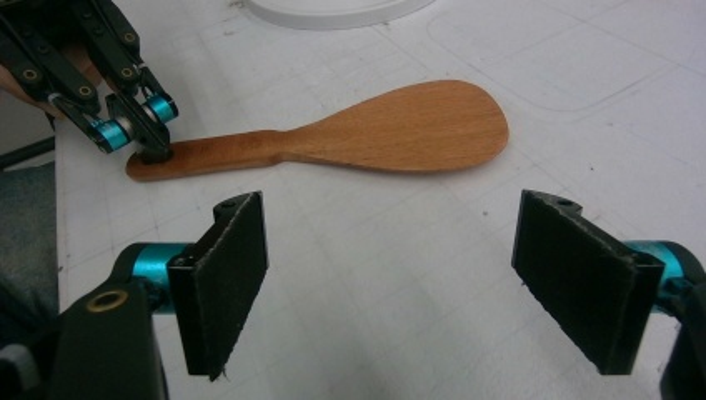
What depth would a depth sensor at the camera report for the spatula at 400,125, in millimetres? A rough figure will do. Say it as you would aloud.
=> two hundred ten millimetres
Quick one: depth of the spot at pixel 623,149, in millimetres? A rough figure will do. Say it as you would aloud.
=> one hundred ninety-one millimetres
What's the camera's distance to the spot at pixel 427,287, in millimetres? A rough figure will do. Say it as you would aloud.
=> one hundred fifty-seven millimetres
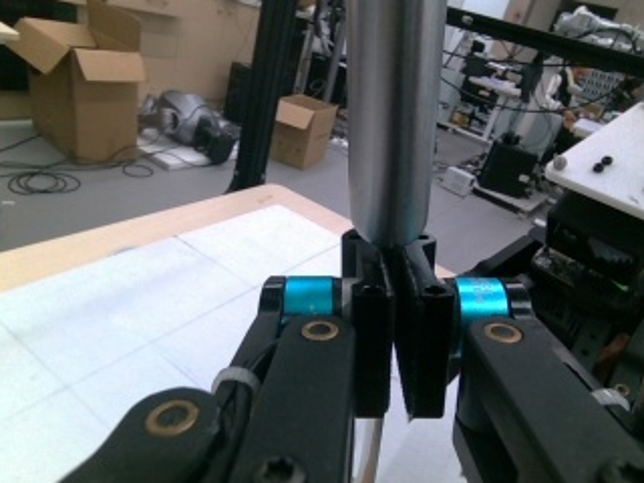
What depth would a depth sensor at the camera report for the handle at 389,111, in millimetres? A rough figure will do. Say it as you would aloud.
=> eighty-four millimetres
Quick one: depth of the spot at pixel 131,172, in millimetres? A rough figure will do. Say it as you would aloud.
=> two thousand one hundred forty-six millimetres
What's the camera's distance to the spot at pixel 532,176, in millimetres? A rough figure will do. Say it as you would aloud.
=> three thousand seventy-seven millimetres
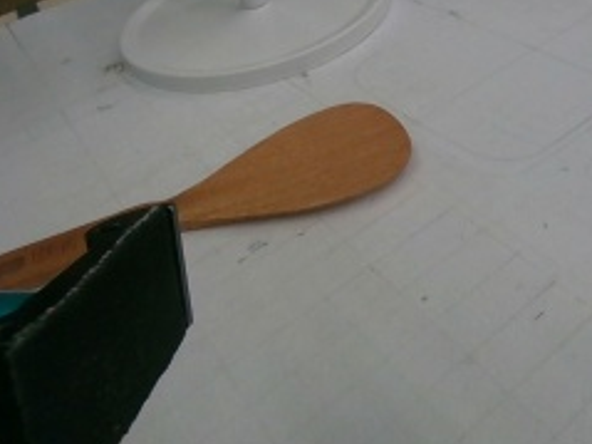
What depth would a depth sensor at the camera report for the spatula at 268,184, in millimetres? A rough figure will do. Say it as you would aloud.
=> two hundred seventy-three millimetres
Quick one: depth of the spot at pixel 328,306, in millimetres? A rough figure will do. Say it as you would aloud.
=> two hundred twenty-two millimetres
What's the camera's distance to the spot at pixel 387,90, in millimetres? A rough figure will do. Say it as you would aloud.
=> three hundred eighteen millimetres
